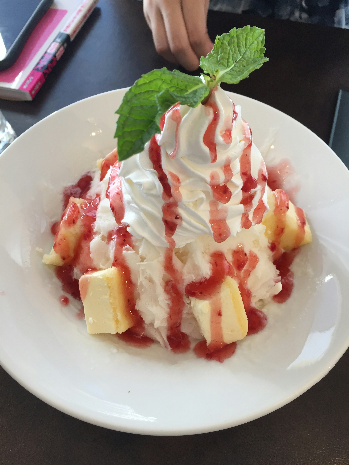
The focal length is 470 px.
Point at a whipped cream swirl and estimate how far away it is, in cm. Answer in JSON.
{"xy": [195, 176], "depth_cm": 26.0}
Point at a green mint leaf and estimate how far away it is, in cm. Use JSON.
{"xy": [152, 106], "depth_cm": 22.3}
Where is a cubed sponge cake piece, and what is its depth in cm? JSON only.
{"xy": [227, 311], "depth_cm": 27.9}
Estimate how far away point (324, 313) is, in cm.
28.0
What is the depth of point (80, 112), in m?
0.36
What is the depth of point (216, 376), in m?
0.27
